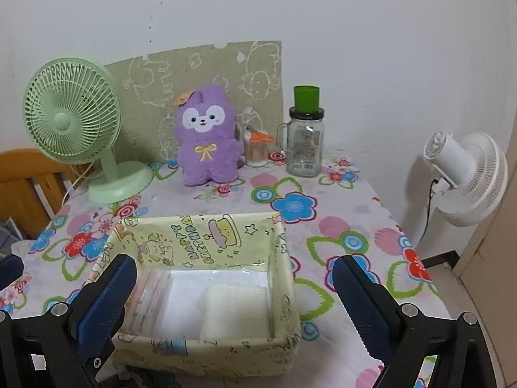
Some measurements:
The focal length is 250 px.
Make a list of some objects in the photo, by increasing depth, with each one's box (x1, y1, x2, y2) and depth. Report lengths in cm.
white sponge: [199, 284, 271, 340]; 23.7 cm
green desk fan: [23, 58, 153, 204]; 34.7 cm
green plastic cup: [294, 85, 320, 114]; 43.2 cm
glass jar: [276, 107, 324, 178]; 47.1 cm
purple plush toy: [174, 85, 244, 186]; 49.7 cm
cotton swab container: [244, 128, 274, 168]; 53.7 cm

